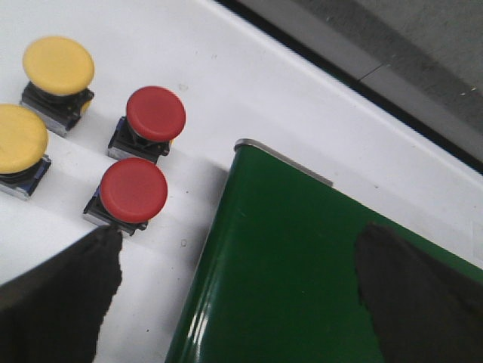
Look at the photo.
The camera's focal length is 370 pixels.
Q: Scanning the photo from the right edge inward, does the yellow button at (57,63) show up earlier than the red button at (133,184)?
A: No
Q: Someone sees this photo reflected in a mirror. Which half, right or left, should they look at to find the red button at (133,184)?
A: Right
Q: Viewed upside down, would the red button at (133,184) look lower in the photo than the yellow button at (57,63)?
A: No
